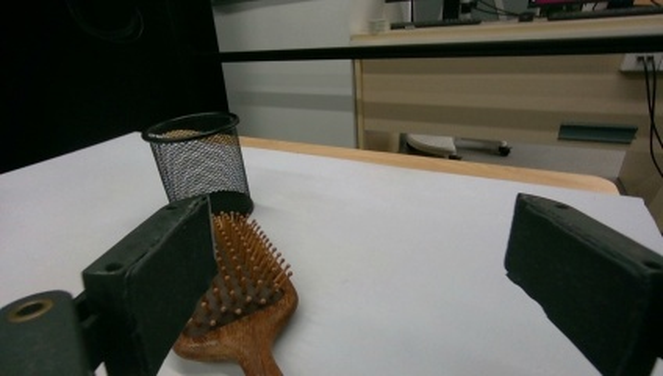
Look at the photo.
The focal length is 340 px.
Operator: How far into the scene is the point at <440, 325>, counting from the camera? A rough figure will do. Tell me briefly.
Robot: Roughly 22cm from the viewpoint.
Operator: Tell me the distance between the hairbrush located at <246, 301> and the point at <377, 33>. A rough figure will do. Tell me briefly.
Robot: Just about 139cm.
Operator: How far do you reckon the point at <655, 154> is from the point at <394, 35>? A rough figure will do. Tell me briefly.
Robot: Just about 100cm.
Operator: Let me check the distance from the point at <266, 122> to the point at <440, 325>. A rough figure will do. Tell me briefly.
Robot: ~172cm
Operator: please estimate depth for the hairbrush located at <246, 301>
A rough figure will do. Tell me briefly.
Robot: Somewhere near 21cm.
Operator: distance between the point at <447, 301> and the point at <139, 253>? A rough figure will do. Tell me briefly.
Robot: Estimated: 21cm.
Operator: Tell me the distance from the viewpoint to the point at <394, 35>. A rough figure will do. Tell me briefly.
Robot: Somewhere near 135cm.
Operator: Roughly how much farther back than the point at <377, 33> is the point at <266, 122>? A rough figure will do. Answer in a sentence.
Robot: The point at <266, 122> sits 44cm further back.
